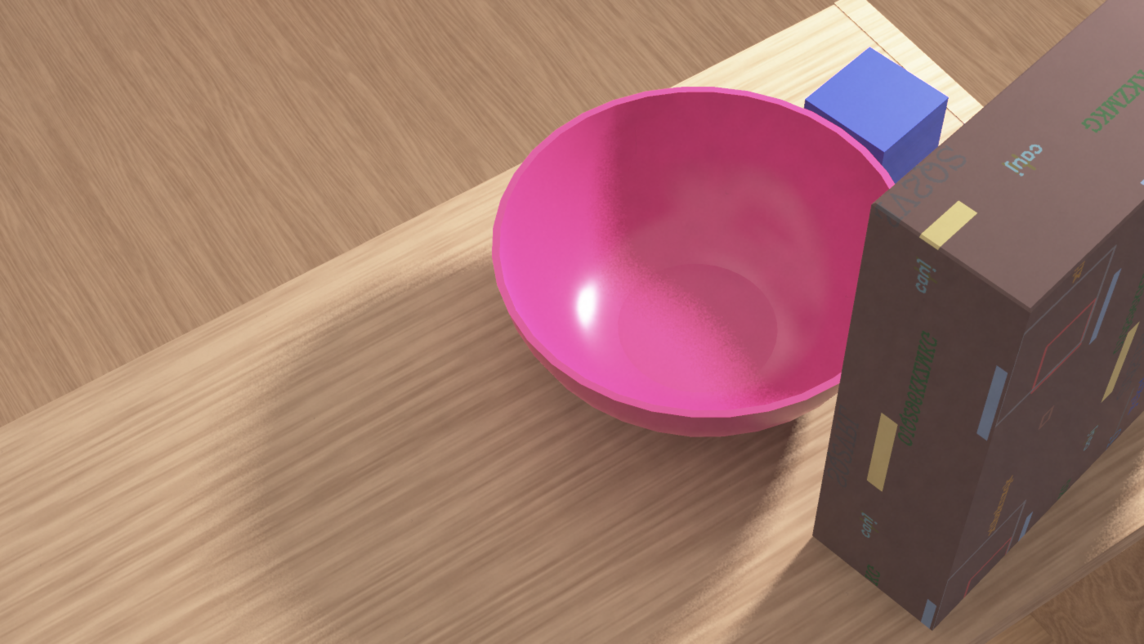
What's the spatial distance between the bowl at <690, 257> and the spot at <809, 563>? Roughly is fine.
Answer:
Looks like 149 mm.
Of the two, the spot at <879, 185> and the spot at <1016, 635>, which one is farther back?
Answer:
The spot at <1016, 635> sits farther back.
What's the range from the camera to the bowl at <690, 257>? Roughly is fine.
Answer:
The bowl at <690, 257> sits about 772 mm away.
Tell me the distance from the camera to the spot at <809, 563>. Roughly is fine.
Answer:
Looks like 690 mm.
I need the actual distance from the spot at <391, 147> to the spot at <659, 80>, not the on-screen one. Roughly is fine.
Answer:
The distance is about 399 mm.
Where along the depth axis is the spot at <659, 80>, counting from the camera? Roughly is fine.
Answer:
Maybe 2644 mm.
